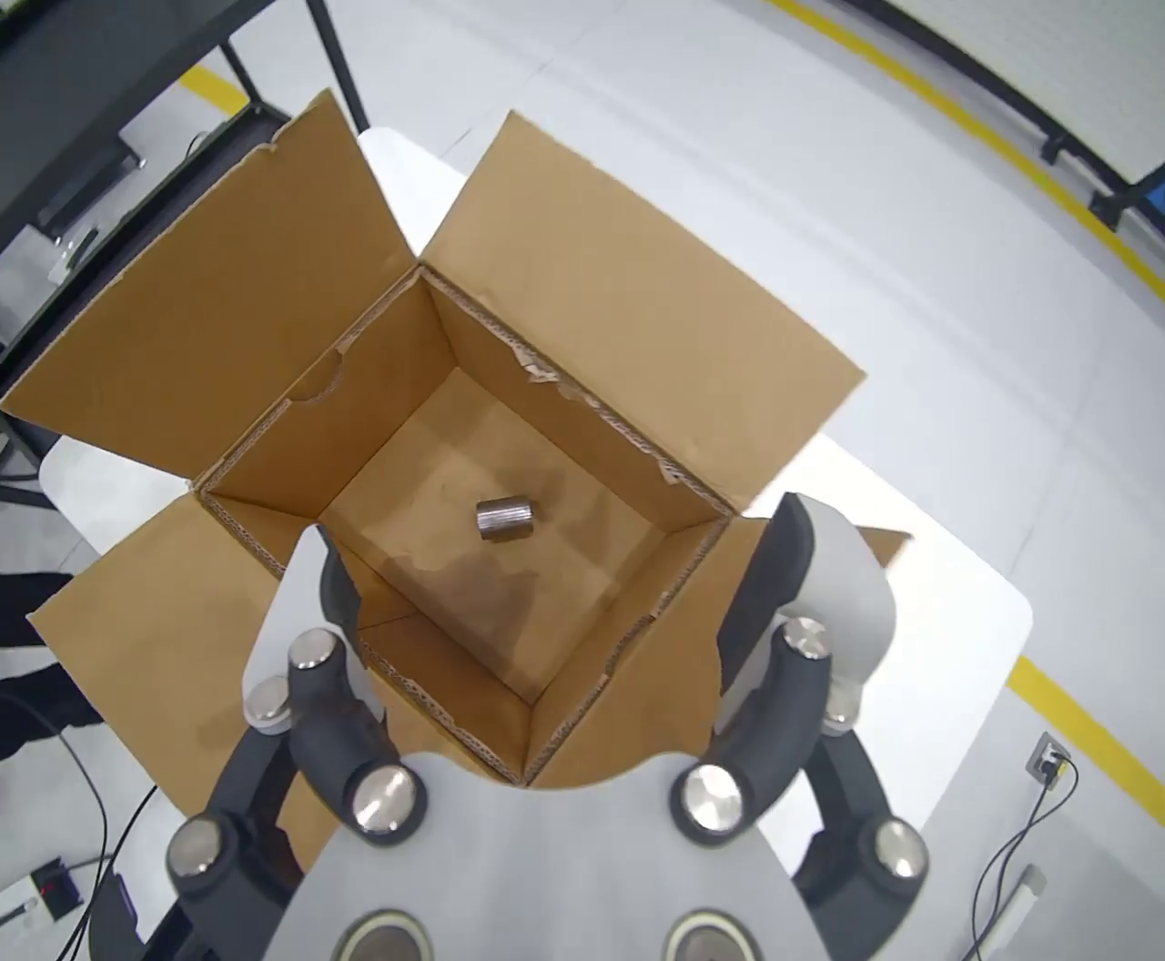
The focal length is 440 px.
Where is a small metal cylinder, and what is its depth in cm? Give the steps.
Pixel: (505, 520)
Endpoints: (476, 524), (535, 514)
Span in the image = sqrt((535 - 476)^2 + (524 - 514)^2) = 60 px
Real span: about 5.6 cm
Depth = focal length * real span / span in the image = 440 * 5.6 / 60 = 41.1 cm
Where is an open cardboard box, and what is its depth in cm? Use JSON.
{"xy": [639, 301], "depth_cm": 29.4}
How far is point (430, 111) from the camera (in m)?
1.298
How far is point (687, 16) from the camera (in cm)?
144.1
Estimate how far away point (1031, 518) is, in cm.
113.4
